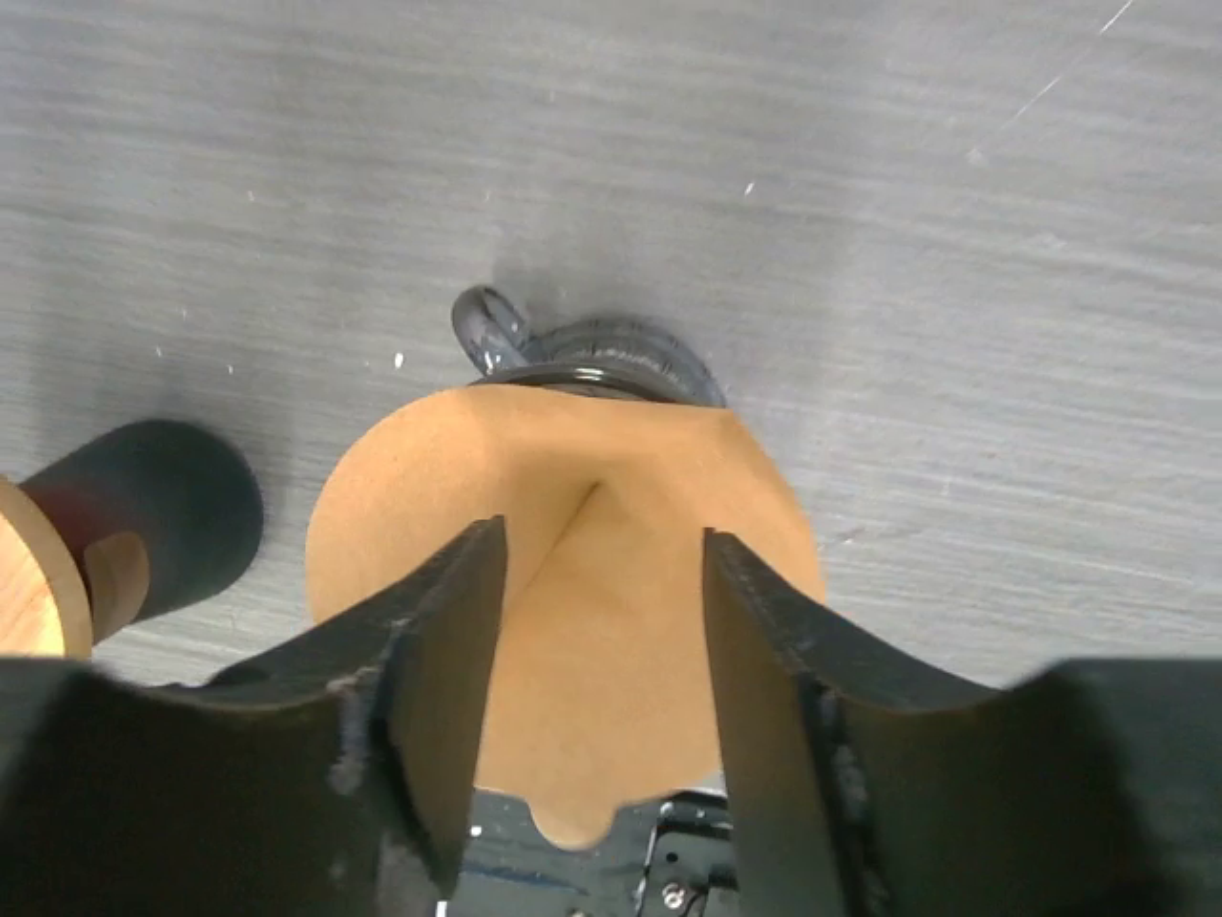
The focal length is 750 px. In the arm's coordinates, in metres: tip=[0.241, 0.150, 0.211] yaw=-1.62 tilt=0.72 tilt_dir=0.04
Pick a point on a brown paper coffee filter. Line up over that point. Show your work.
Brown paper coffee filter: at (401, 497)
Where the gripper would land: (640, 430)
Offset right in the image ≈ -0.043 m
Offset up in the image ≈ 0.008 m (as if seen from straight overhead; perspective puts the point's pixel below the landing spot)
Image right, in the arm's axes = (cos(yaw), sin(yaw)) = (cos(-1.62), sin(-1.62)) = (-0.049, -0.999)
Image up, in the arm's axes = (-sin(yaw), cos(yaw)) = (0.999, -0.049)
Move = offset right * image right + offset up * image up = -0.043 * (-0.049, -0.999) + 0.008 * (0.999, -0.049) = (0.010, 0.043) m
New position = tip + move = (0.241, 0.150) + (0.010, 0.043) = (0.251, 0.193) m
Distance to move = sqrt(0.010^2 + 0.043^2) = 0.044 m
Already lined up (within 0.02 m)? 0.044 >= 0.02, so no
